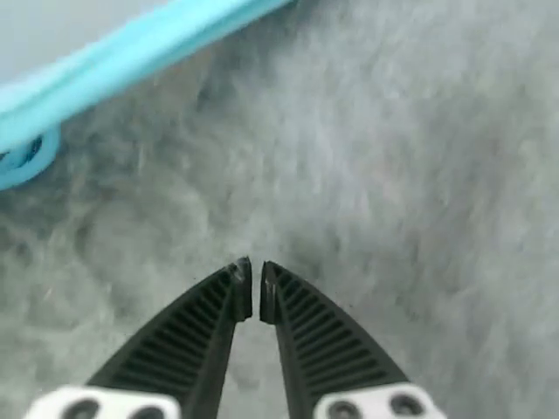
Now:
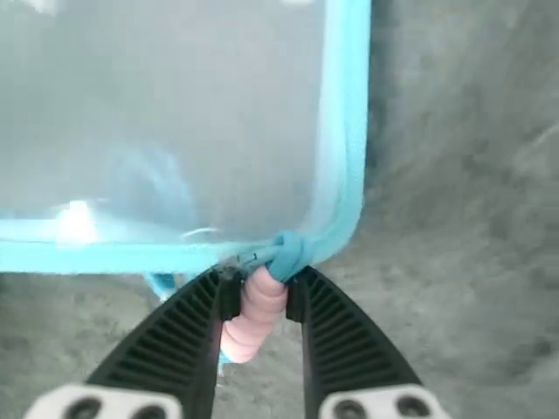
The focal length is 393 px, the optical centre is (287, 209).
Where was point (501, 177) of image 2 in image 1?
[422, 320]
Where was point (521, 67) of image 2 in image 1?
[453, 231]
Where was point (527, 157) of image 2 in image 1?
[445, 307]
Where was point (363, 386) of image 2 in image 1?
on the gripper
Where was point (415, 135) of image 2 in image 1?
[359, 263]
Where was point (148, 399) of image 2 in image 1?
on the gripper
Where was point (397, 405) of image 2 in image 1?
on the gripper
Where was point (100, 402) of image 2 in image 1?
on the gripper
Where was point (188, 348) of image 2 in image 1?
on the gripper
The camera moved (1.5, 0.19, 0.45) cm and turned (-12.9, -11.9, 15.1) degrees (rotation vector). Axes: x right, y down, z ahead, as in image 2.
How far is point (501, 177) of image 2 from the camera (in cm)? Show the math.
Same point in image 1: (422, 320)
Lens distortion: small
Corrected for the turn = (422, 320) rotated by (12.9, 11.9, -15.1) degrees = (531, 183)
Shift in x = 531 - 501 = 30 px
Pixels from centre = 531 - 287 = 244 px
Depth = (focal length * move right - pixels from centre * move ahead) / shift = (393 * 1.5 - 244 * 0.45) / 30 = (589.5 - 109.8) / 30 = 479.7 / 30 = 16.0 cm
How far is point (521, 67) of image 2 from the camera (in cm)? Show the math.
Same point in image 1: (453, 231)
Lens distortion: small
Corrected for the turn = (453, 231) rotated by (12.9, 11.9, -15.1) degrees = (553, 77)
Shift in x = 553 - 521 = 32 px
Pixels from centre = 553 - 287 = 266 px
Depth = (focal length * move right - pixels from centre * move ahead) / shift = (393 * 1.5 - 266 * 0.45) / 32 = (589.5 - 119.7) / 32 = 469.8 / 32 = 14.7 cm
